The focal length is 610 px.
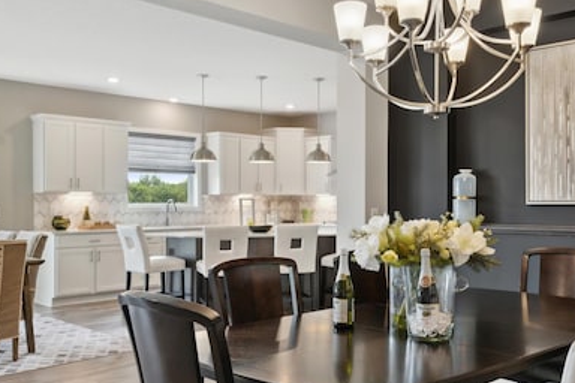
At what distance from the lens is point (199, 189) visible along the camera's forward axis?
29.7ft

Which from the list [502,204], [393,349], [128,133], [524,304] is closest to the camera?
[393,349]

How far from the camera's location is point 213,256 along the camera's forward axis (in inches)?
221

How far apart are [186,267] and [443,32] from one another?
14.9 ft

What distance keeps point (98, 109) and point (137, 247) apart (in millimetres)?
2420

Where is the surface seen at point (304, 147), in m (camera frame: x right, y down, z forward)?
(0.27, -0.68, 9.43)

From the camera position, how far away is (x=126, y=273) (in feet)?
22.9

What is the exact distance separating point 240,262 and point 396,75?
2.48 meters

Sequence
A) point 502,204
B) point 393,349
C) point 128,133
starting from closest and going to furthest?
point 393,349 < point 502,204 < point 128,133

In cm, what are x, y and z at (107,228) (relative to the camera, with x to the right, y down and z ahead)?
(-225, 46, 769)

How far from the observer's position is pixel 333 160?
367 inches

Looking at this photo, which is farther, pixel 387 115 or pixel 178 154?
pixel 178 154

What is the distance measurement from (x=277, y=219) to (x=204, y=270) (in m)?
4.09

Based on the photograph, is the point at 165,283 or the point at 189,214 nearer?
the point at 165,283

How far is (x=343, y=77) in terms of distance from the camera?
4.56 meters

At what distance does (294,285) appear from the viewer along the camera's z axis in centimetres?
255

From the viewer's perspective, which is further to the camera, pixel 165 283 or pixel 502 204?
pixel 165 283

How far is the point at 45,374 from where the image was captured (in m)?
4.18

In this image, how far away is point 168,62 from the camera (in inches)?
247

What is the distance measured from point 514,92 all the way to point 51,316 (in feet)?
16.2

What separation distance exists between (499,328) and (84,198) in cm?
660

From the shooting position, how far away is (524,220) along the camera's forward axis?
394cm

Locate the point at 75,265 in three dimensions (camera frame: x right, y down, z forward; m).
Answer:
(-2.42, 0.85, 7.03)
